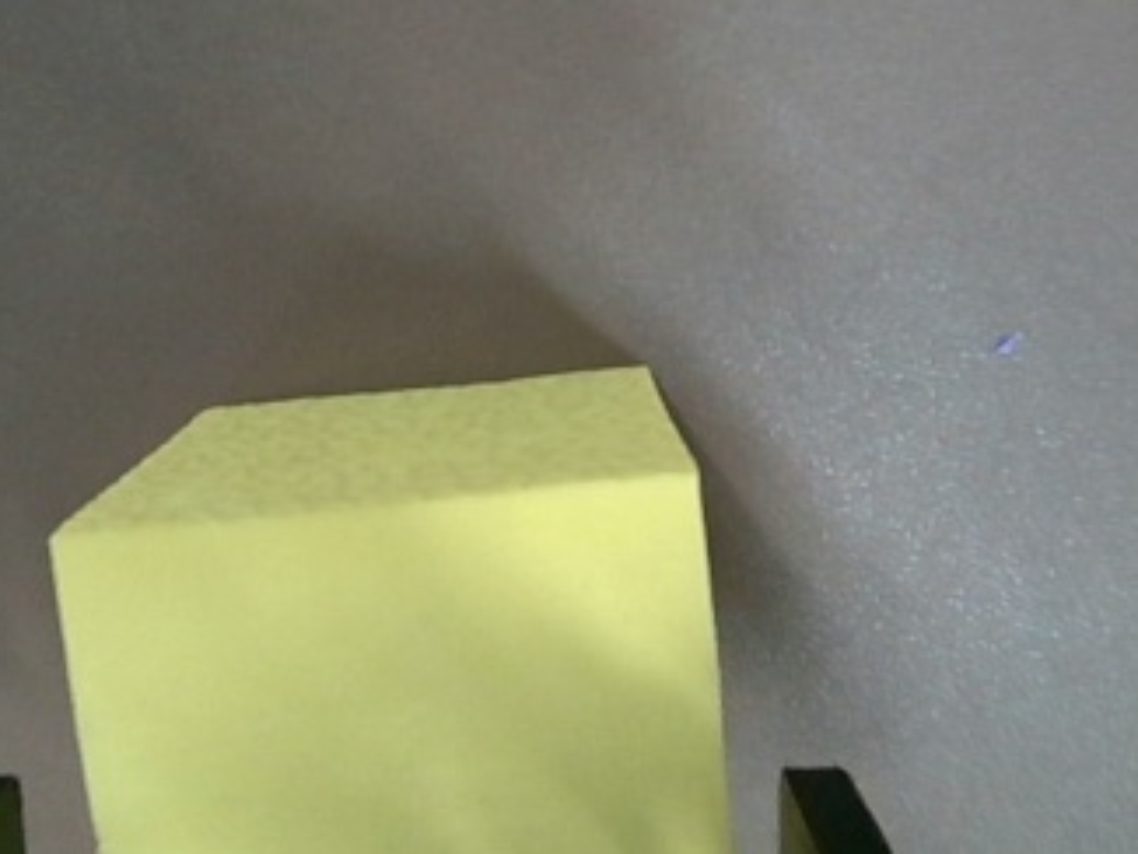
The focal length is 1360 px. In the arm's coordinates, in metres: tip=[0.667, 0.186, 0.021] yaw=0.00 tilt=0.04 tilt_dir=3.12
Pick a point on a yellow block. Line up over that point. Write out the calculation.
Yellow block: pixel (393, 638)
Where the gripper would land: (402, 803)
Offset right in the picture ≈ 0.003 m
Offset up in the picture ≈ 0.034 m
Picture right, in the arm's axes = (cos(yaw), sin(yaw)) = (cos(0.00), sin(0.00)) = (1.000, 0.000)
Picture up, in the arm's axes = (-sin(yaw), cos(yaw)) = (0.000, 1.000)
Move = offset right × picture right + offset up × picture up = 0.003 × (1.000, 0.000) + 0.034 × (0.000, 1.000) = (0.003, 0.034) m
Target = tip + move = (0.667, 0.186) + (0.003, 0.034) = (0.670, 0.220) m
Distance to move = √(0.003² + 0.034²) = 0.034 m
Lined up to begin with (within 0.02 m)? 0.034 ≥ 0.02, so no
